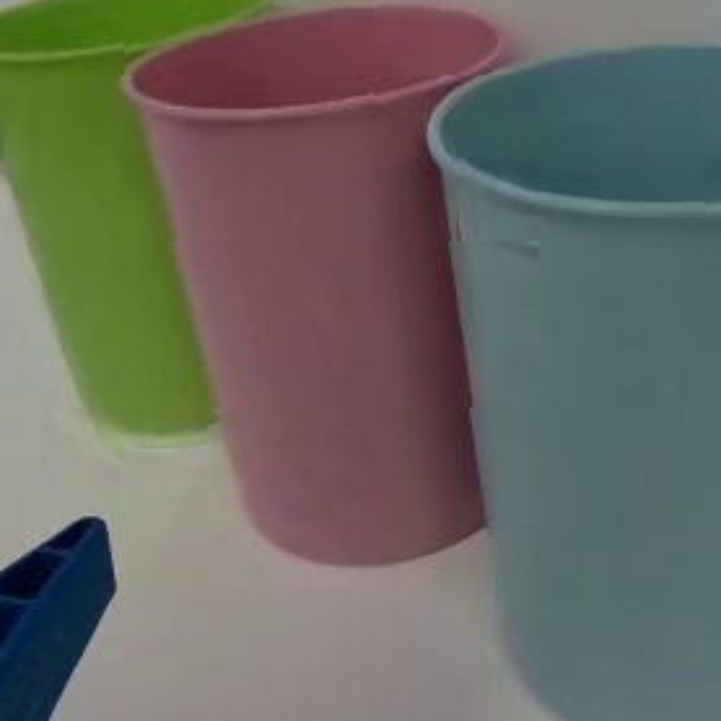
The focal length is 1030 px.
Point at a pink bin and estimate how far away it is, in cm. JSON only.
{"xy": [304, 203], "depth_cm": 38.5}
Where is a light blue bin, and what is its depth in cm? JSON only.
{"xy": [680, 330], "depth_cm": 28.5}
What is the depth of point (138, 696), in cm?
41.0
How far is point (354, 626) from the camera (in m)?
0.437
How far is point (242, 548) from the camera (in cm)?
48.4
